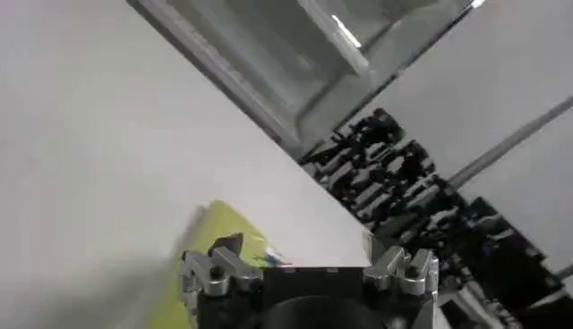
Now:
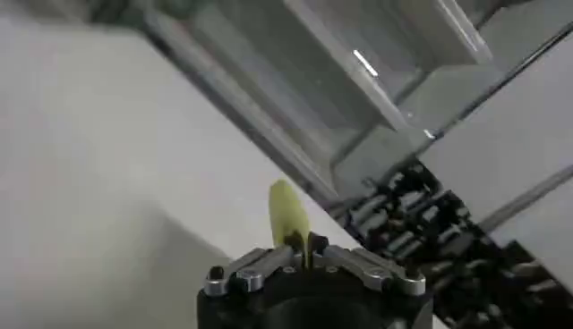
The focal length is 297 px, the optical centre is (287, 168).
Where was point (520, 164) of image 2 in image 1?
[486, 120]
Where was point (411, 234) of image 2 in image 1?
[377, 186]
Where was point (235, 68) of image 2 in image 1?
[193, 13]
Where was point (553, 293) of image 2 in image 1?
[513, 241]
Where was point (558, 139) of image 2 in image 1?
[522, 94]
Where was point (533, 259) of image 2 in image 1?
[495, 213]
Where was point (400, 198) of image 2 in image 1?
[366, 149]
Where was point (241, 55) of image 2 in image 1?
[199, 1]
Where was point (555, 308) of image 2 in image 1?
[511, 254]
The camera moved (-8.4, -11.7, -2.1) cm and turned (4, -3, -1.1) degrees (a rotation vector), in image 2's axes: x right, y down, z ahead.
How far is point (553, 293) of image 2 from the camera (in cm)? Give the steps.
In image 1: (513, 241)
Lens distortion: small
With the camera's turn undone = (513, 241) rotated by (-4, 3, 1.1) degrees = (542, 272)
Parallax in y = 272 − 293 = -21 px
Pixels from centre = 272 − 168 = 104 px
Depth = (focal length × move down − pixels from centre × move ahead) / parallax = (297 × (-11.7) − 104 × (-2.1)) / (-21) = (-3474.9 − (-218.4)) / (-21) = -3256.5 / (-21) = 155.1 cm
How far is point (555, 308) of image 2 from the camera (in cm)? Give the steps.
In image 1: (511, 254)
Lens distortion: small
With the camera's turn undone = (511, 254) rotated by (-4, 3, 1.1) degrees = (540, 286)
Parallax in y = 286 − 308 = -22 px
Pixels from centre = 286 − 168 = 118 px
Depth = (focal length × move down − pixels from centre × move ahead) / parallax = (297 × (-11.7) − 118 × (-2.1)) / (-22) = (-3474.9 − (-247.8)) / (-22) = -3227.1 / (-22) = 146.7 cm
